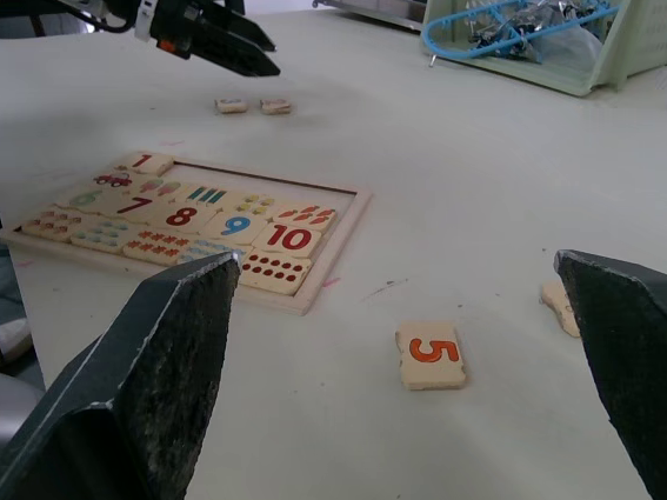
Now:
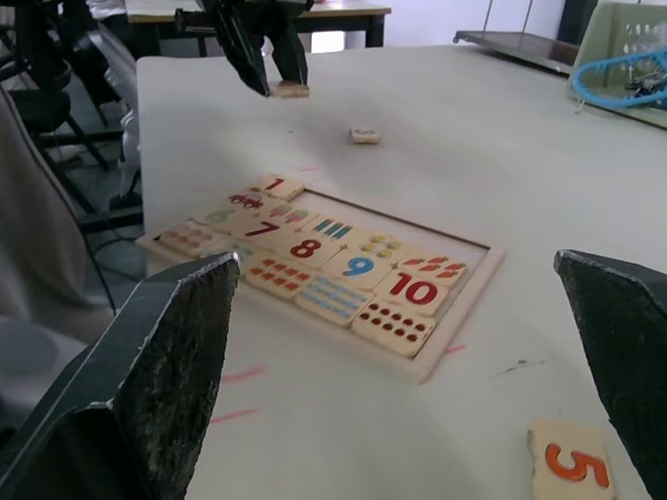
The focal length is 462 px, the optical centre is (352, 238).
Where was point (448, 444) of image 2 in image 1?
[330, 358]
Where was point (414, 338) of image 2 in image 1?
[293, 278]
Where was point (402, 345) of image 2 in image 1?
[283, 285]
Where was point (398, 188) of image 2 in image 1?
[268, 151]
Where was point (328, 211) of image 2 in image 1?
[201, 179]
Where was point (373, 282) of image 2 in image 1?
[251, 237]
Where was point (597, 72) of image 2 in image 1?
[443, 27]
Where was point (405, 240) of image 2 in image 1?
[278, 196]
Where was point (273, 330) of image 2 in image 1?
hidden
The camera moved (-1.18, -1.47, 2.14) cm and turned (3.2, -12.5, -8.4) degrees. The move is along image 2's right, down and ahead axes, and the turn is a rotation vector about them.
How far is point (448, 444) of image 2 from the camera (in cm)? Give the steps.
In image 1: (330, 358)
Lens distortion: small
Without the rotation = (330, 358) rotated by (-3.2, 12.5, 8.4) degrees = (412, 390)
Parallax in y = 390 - 444 = -54 px
Pixels from centre = 390 - 238 = 152 px
Depth = (focal length · move down - pixels from centre · move ahead) / parallax = (462 · (-1.47) - 152 · 2.14) / (-54) = (-679.14 - 325.28) / (-54) = -1004.42 / (-54) = 18.6 cm
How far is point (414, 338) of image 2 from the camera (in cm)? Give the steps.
In image 1: (293, 278)
Lens distortion: small
Without the rotation = (293, 278) rotated by (-3.2, 12.5, 8.4) degrees = (387, 302)
Parallax in y = 302 - 338 = -36 px
Pixels from centre = 302 - 238 = 64 px
Depth = (focal length · move down - pixels from centre · move ahead) / parallax = (462 · (-1.47) - 64 · 2.14) / (-36) = (-679.14 - 136.96) / (-36) = -816.1 / (-36) = 22.7 cm
